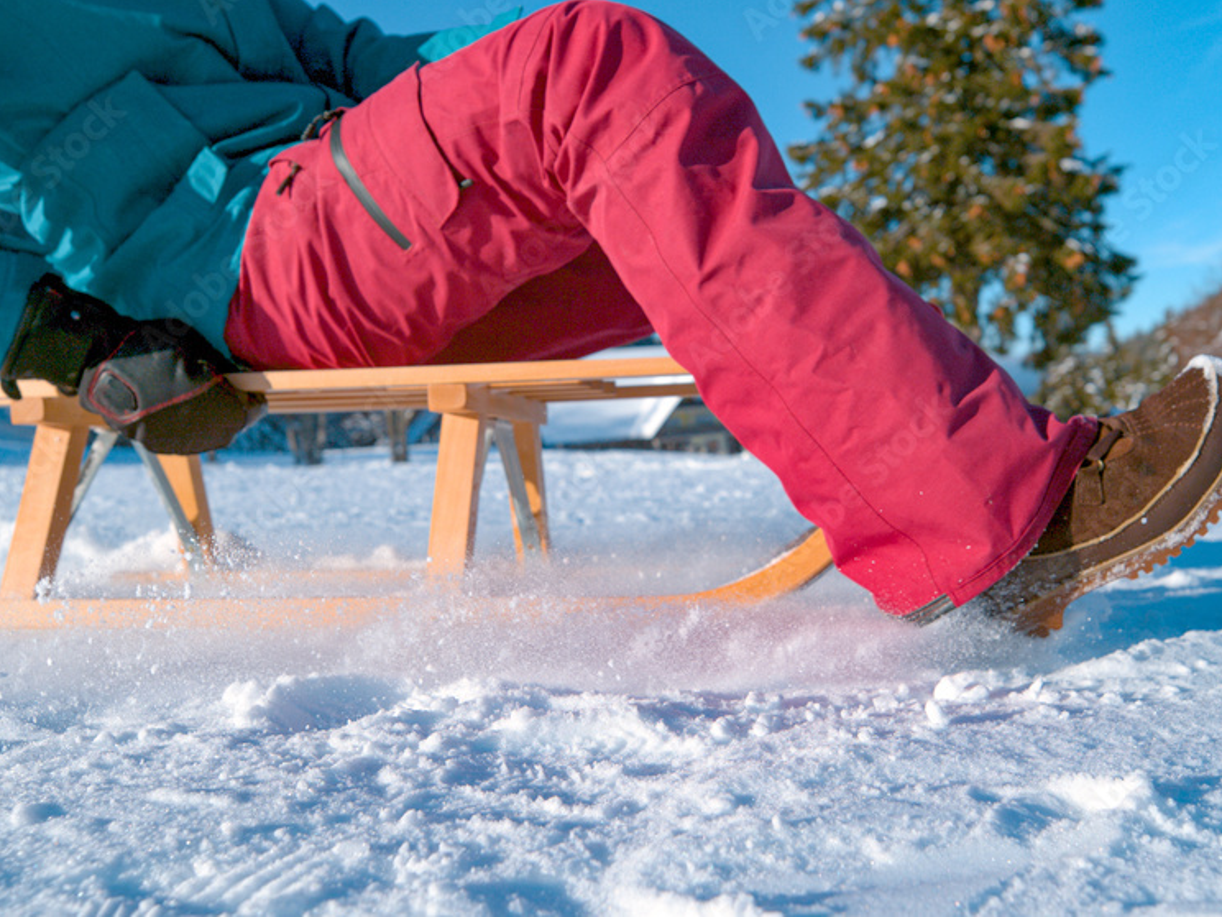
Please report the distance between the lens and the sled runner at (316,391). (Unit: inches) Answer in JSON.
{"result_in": 43.8}
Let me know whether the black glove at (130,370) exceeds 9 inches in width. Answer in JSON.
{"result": false}
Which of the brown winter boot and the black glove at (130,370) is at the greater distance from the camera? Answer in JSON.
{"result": "black glove"}
